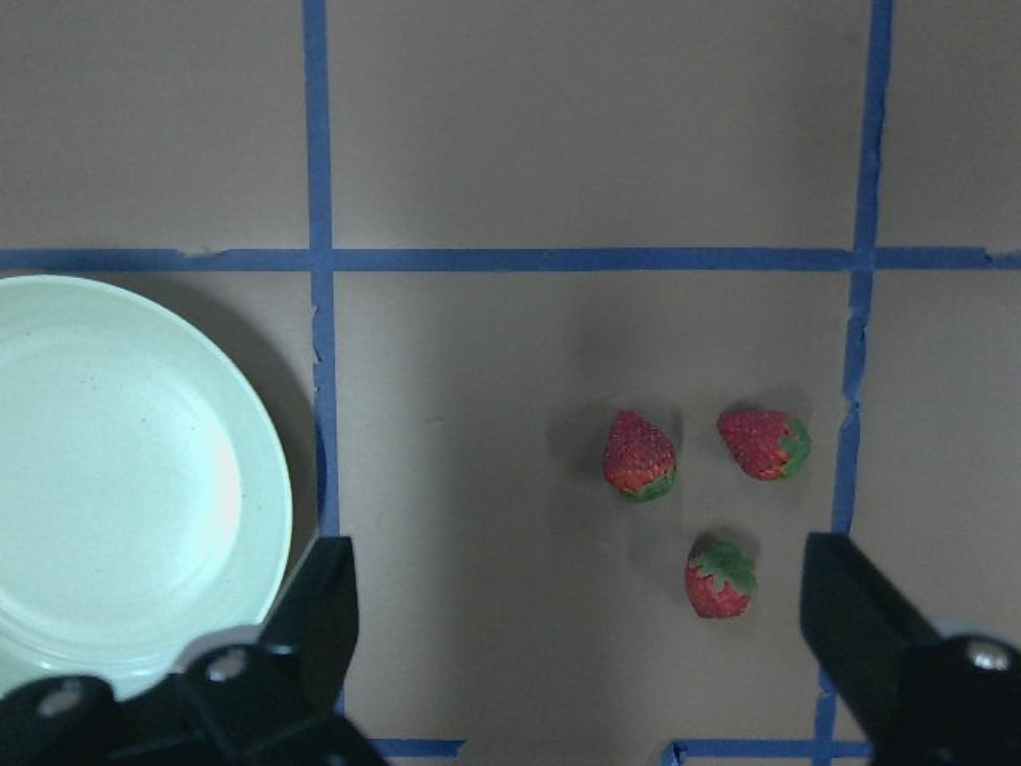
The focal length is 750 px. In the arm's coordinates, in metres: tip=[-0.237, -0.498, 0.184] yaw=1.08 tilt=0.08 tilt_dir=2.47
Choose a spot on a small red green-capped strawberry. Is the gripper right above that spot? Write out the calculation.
Small red green-capped strawberry: at (640, 458)
Where the gripper would land: (552, 414)
Offset right in the picture ≈ 0.036 m
Offset up in the picture ≈ -0.015 m
Picture right, in the arm's axes = (cos(yaw), sin(yaw)) = (cos(1.08), sin(1.08)) = (0.471, 0.882)
Picture up, in the arm's axes = (-sin(yaw), cos(yaw)) = (-0.882, 0.471)
Move = offset right * picture right + offset up * picture up = 0.036 * (0.471, 0.882) + (-0.015) * (-0.882, 0.471) = (0.030, 0.025) m
New position = tip + move = (-0.237, -0.498) + (0.030, 0.025) = (-0.207, -0.473) m
Distance to move = sqrt(0.030^2 + 0.025^2) = 0.039 m
Lined up (within 0.02 m)? 0.039 >= 0.02, so no
